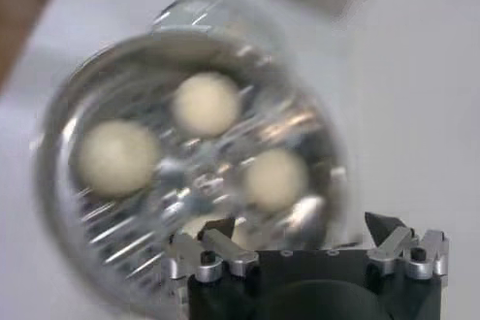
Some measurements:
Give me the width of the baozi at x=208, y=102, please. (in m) 0.078 metres or so.
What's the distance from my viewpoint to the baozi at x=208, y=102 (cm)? The baozi at x=208, y=102 sits about 36.4 centimetres away.
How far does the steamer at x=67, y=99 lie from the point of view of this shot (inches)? 10.9 inches, roughly.
